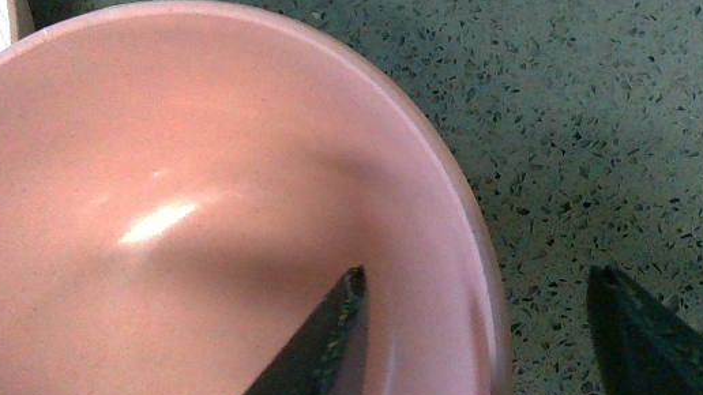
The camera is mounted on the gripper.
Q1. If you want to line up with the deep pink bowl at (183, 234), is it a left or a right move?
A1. Left.

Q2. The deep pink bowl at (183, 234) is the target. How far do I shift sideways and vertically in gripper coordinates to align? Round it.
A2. Left: 3 in / down: 1 in.

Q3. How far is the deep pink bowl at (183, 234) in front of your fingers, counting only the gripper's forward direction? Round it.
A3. 2 in.

